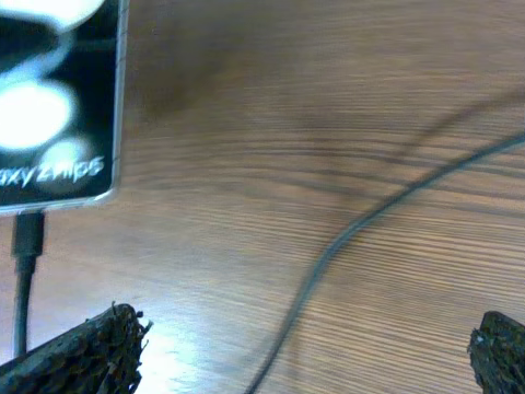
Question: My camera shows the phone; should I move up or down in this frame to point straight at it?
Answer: up

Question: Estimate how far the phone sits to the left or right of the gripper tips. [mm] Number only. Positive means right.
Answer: -126

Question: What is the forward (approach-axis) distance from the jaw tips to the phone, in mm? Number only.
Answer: 104

